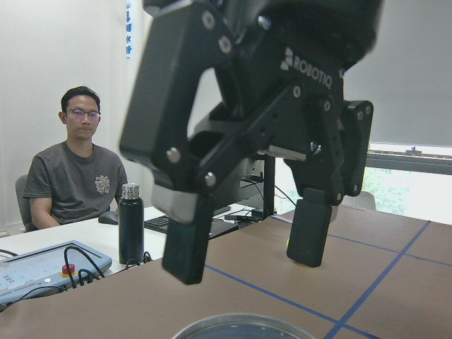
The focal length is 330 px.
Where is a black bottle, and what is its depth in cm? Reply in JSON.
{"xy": [131, 203], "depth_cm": 91.7}
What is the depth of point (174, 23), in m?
0.113
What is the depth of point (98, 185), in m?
1.664
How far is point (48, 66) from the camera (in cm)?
225.0
